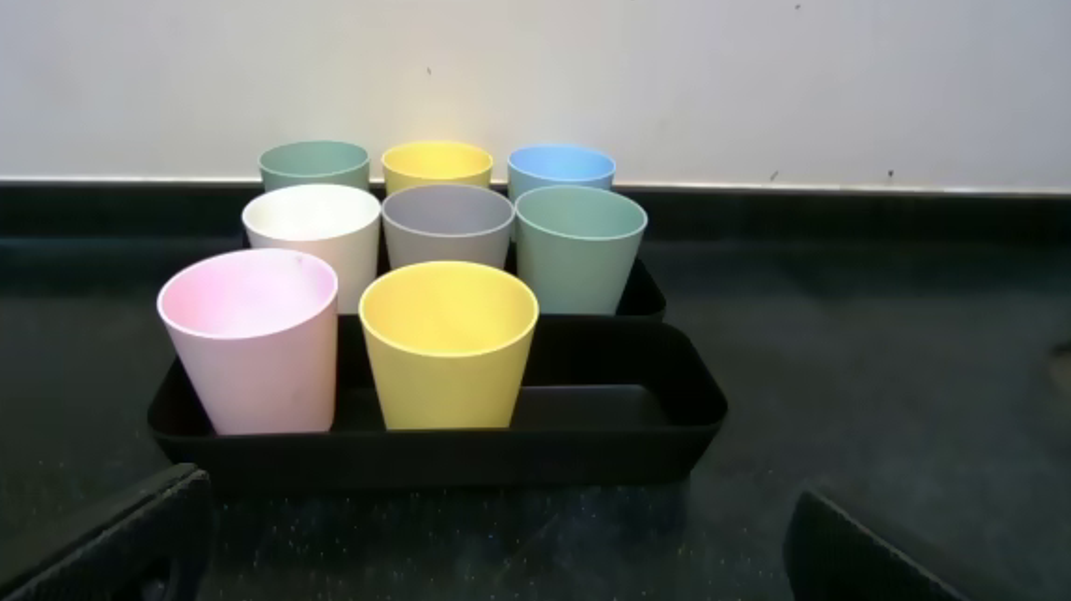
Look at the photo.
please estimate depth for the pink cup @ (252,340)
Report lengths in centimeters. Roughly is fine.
24 centimeters
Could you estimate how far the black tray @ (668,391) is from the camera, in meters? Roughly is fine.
0.33 meters
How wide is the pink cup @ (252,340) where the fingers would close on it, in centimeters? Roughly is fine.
7 centimeters
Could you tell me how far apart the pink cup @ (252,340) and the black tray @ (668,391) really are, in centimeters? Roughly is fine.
22 centimeters
